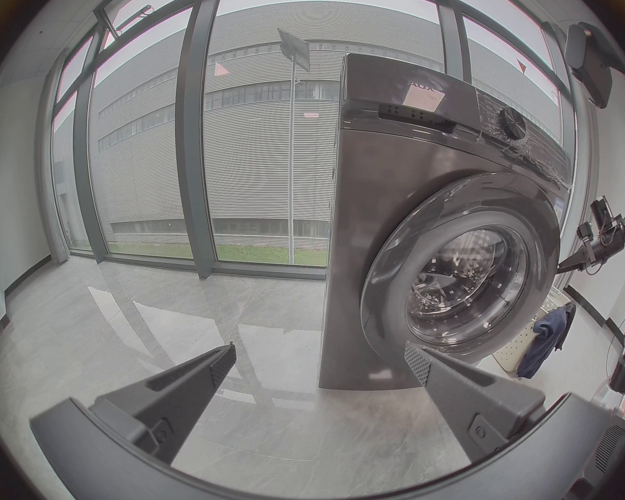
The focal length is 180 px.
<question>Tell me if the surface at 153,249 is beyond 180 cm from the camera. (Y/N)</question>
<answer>N</answer>
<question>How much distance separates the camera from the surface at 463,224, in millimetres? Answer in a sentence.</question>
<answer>The estimated depth of the surface at 463,224 from the camera is 227 mm.</answer>
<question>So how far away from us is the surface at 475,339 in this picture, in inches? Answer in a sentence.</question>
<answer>The surface at 475,339 is at a depth of 12.5 in.</answer>
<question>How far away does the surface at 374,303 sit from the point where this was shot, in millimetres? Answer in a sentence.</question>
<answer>The range from the camera to the surface at 374,303 is 296 mm.</answer>
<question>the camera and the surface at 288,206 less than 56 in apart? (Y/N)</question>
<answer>Y</answer>
